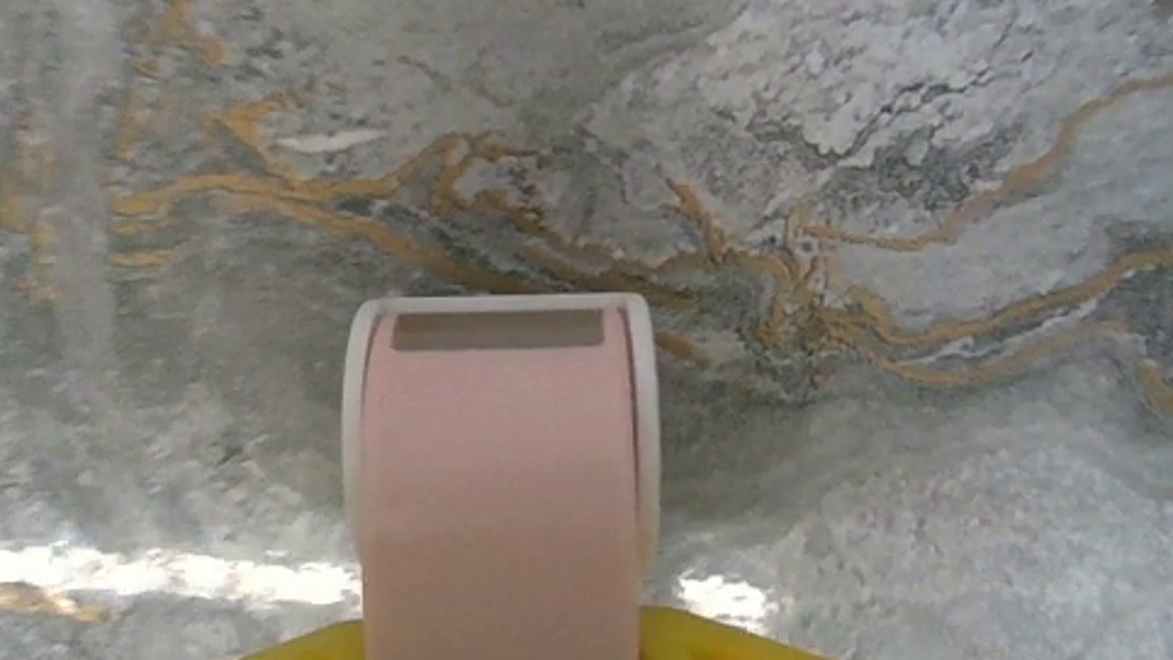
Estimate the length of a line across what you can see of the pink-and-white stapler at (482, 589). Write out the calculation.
Actual size: about 2.2 cm
Opposite edges: (363, 589), (638, 589)
Size in the image = 638 - 363 = 275 px
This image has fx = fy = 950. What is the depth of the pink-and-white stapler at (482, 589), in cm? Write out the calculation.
Depth = focal length * actual size / size in the image = 950 * 2.2 / 275 = 7.6 cm
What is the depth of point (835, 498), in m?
0.11
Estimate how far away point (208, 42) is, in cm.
9.7
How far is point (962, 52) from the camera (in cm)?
9.5
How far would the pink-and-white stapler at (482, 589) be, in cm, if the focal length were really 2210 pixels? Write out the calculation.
Depth = focal length * actual size / size in the image = 2210 * 2.2 / 275 = 17.7 cm
